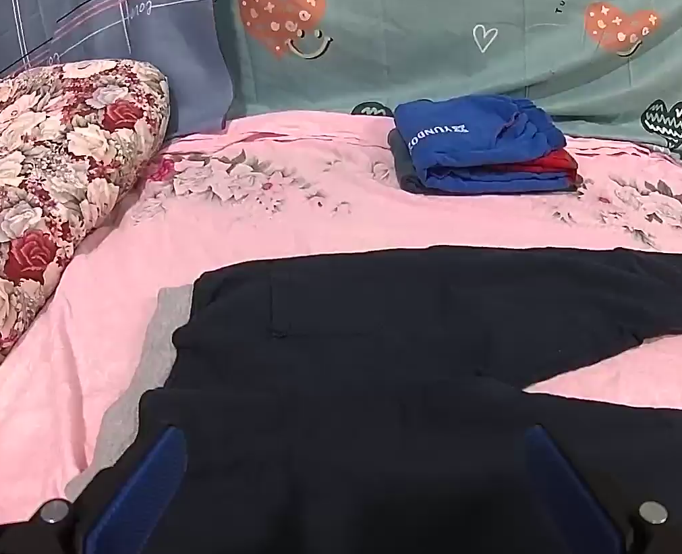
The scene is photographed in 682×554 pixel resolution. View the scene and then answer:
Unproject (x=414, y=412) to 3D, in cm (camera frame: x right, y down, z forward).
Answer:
(4.4, 8.0, 23.5)

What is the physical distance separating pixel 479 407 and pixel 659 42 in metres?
0.783

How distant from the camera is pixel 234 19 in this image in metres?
0.604

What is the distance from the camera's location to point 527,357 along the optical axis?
0.268 meters

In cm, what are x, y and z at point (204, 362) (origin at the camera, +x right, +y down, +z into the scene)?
(-9.6, 5.9, 27.6)

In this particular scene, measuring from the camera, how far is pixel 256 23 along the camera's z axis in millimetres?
606

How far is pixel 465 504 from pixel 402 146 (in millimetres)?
456

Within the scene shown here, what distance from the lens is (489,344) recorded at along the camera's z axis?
27.8 centimetres

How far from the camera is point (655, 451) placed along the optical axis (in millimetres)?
174

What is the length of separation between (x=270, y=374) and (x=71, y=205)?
0.343m

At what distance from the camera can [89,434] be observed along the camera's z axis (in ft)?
0.796

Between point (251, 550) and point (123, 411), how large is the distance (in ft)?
0.483

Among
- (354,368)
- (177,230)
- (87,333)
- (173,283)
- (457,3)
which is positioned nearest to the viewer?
(354,368)

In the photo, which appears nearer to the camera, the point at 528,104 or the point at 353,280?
the point at 353,280

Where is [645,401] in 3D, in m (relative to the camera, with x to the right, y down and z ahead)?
(0.223, 0.087, 0.233)

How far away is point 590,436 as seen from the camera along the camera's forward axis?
19.7 centimetres

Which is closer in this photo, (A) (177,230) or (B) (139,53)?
(A) (177,230)

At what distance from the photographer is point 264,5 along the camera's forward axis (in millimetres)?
580

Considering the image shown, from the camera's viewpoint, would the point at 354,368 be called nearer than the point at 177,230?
Yes

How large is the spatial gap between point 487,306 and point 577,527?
25.0cm

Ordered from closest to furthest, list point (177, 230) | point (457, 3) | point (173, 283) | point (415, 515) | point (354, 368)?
1. point (415, 515)
2. point (354, 368)
3. point (173, 283)
4. point (177, 230)
5. point (457, 3)

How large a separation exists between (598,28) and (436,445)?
722 mm

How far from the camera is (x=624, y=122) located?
0.615 meters
